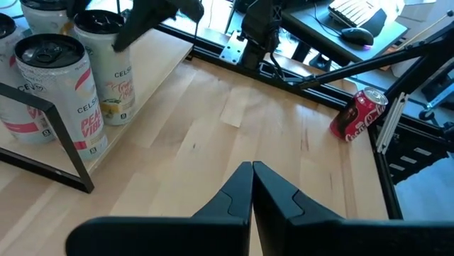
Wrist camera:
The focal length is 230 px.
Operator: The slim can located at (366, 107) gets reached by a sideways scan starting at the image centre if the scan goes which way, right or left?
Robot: Right.
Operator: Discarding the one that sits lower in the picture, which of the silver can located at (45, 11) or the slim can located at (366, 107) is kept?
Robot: The silver can.
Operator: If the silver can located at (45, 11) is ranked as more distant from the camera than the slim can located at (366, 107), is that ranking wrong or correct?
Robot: Wrong.
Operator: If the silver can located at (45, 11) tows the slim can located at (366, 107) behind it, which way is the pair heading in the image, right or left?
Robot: Left.
